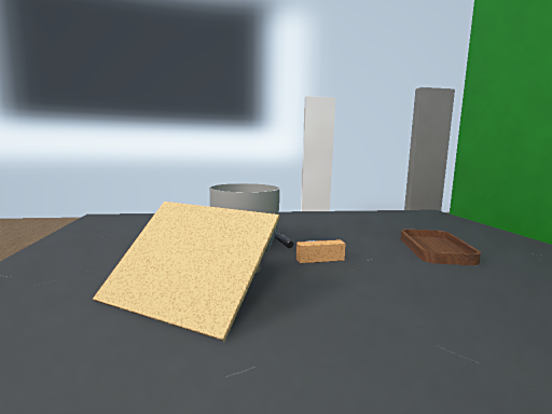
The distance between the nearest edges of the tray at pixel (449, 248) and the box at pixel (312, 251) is 0.100 meters.
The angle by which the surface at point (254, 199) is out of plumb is 1°.
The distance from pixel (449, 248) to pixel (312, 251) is 0.206 meters.
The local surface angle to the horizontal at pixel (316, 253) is 90°.
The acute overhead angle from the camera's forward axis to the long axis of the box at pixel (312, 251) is 75°.
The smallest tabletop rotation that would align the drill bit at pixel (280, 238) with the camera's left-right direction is 70°.
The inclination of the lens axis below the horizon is 10°.
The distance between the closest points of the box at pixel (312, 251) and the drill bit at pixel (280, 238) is 0.046 meters.
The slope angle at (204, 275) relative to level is 39°.
